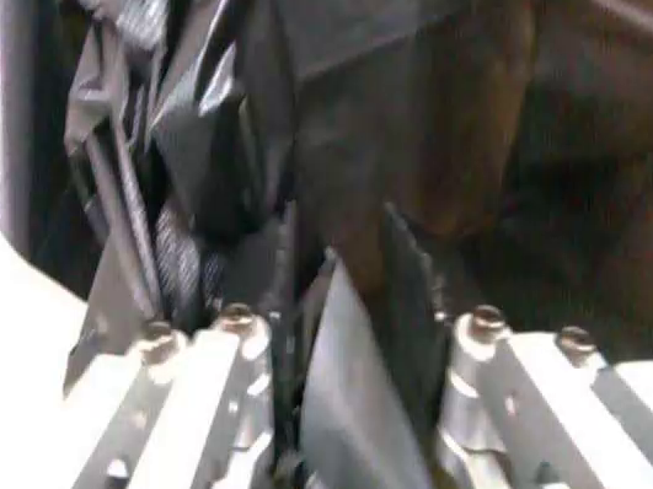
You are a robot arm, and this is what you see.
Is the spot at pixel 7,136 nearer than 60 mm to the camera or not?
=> No
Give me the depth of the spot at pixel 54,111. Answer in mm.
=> ~136 mm
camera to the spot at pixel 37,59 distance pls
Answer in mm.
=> ~128 mm
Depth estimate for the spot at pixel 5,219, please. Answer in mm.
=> ~134 mm
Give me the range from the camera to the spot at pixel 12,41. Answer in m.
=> ~0.123 m
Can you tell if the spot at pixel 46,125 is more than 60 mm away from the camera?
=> Yes
